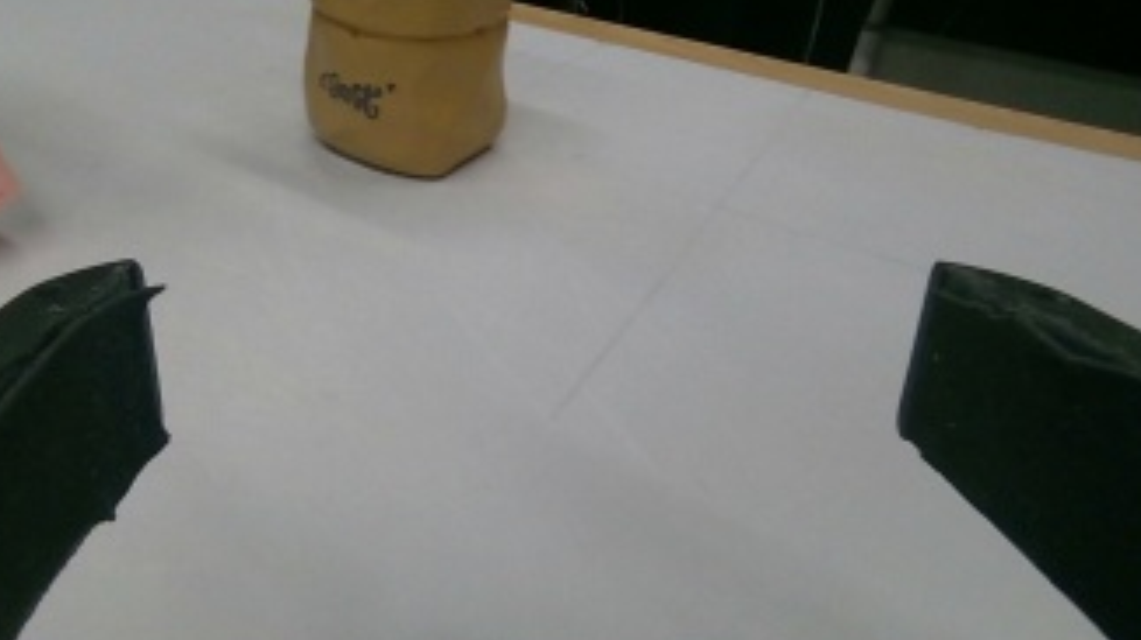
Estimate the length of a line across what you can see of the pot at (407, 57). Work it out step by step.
True span ~ 7.5 cm
Edge pixels: (309, 24), (505, 24)
Span in pixels = 505 - 309 = 196 px
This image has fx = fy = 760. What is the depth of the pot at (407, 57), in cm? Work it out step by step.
Distance = focal length * true span / span in pixels = 760 * 7.5 / 196 = 29.1 cm
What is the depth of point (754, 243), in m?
0.272
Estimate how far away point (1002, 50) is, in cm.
140.4
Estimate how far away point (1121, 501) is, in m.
0.067
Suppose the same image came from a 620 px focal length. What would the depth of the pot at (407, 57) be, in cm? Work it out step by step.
Distance = focal length * true span / span in pixels = 620 * 7.5 / 196 = 23.7 cm
